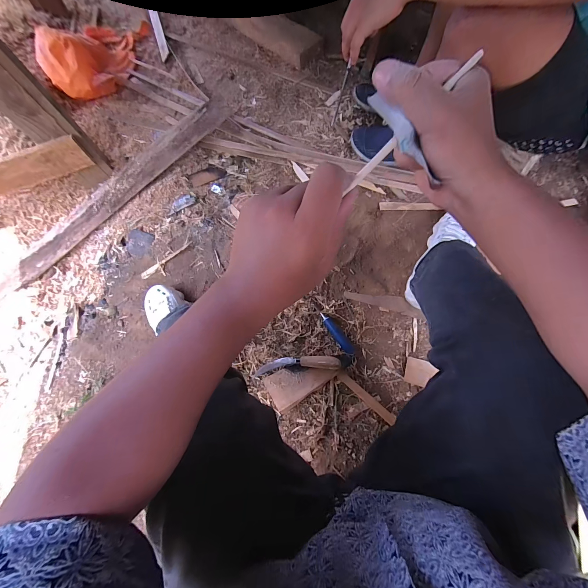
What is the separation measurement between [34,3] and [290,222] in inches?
80.37

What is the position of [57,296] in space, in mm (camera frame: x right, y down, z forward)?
(-877, 9, 1035)

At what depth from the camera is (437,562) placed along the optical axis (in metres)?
0.218

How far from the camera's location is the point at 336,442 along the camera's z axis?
607mm

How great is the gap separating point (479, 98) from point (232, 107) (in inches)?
41.46

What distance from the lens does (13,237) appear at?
1.107 metres

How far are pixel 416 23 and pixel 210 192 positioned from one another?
1325mm

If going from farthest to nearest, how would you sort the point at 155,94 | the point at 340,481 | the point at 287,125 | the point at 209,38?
the point at 209,38 → the point at 155,94 → the point at 287,125 → the point at 340,481

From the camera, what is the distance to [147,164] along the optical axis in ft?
3.091

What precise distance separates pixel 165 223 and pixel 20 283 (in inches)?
26.26

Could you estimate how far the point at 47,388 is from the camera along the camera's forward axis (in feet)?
3.034

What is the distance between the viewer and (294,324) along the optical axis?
0.721m

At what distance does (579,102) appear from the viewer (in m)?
0.571

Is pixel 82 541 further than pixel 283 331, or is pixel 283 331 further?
pixel 283 331

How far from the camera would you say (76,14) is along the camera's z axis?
4.474ft

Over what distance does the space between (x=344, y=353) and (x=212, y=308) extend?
0.509m

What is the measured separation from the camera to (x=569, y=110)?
1.922ft

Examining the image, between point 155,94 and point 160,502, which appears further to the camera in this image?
point 155,94

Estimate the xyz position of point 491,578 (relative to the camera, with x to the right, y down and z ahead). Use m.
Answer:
(0.134, 0.192, 0.189)

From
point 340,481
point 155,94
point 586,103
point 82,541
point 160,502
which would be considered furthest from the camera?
point 155,94

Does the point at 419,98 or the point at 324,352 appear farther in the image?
the point at 324,352

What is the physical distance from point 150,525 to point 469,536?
0.918 feet

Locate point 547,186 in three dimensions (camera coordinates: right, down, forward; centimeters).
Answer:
(74.5, -31.7, 82.3)
